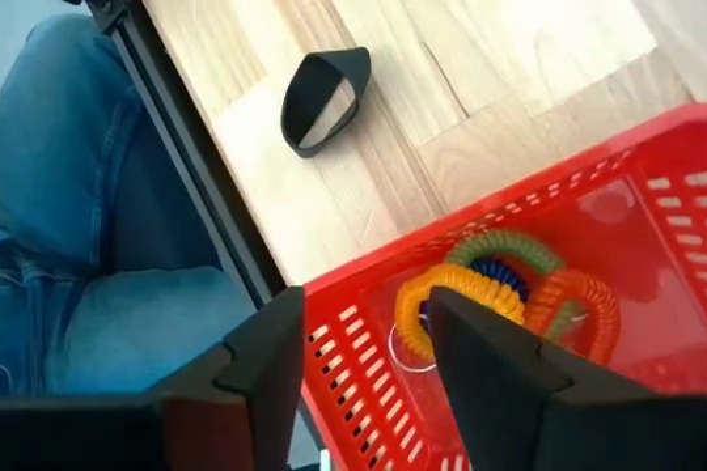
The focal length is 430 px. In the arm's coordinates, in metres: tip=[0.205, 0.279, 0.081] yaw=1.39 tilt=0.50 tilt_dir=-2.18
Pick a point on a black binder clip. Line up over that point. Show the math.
Black binder clip: at (326, 97)
Going straight down, the gripper lands at: (431, 259)
Gap right in the image ≈ -0.060 m
Gap up in the image ≈ 0.068 m
Image right, in the arm's axes = (cos(yaw), sin(yaw)) = (cos(1.39), sin(1.39)) = (0.180, 0.984)
Image up, in the arm's axes = (-sin(yaw), cos(yaw)) = (-0.984, 0.180)
Move = gap right × image right + gap up × image up = -0.060 × (0.180, 0.984) + 0.068 × (-0.984, 0.180) = (-0.078, -0.047) m
Target = tip + move = (0.205, 0.279) + (-0.078, -0.047) = (0.127, 0.232) m
Length of the move = √((-0.078)² + (-0.047)²) = 0.091 m
Lined up before the move (within 0.02 m)? 0.091 ≥ 0.02, so no
